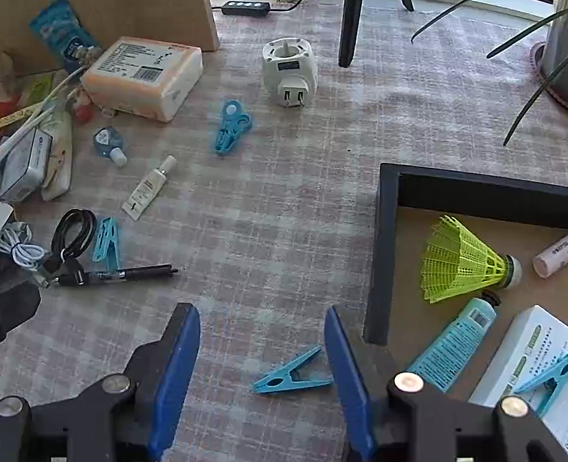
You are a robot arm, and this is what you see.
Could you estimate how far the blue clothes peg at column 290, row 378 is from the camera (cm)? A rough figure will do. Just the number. 24
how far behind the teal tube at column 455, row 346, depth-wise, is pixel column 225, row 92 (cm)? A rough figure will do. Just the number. 13
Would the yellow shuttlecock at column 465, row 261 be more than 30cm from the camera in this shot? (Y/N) N
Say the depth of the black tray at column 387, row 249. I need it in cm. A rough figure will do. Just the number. 23
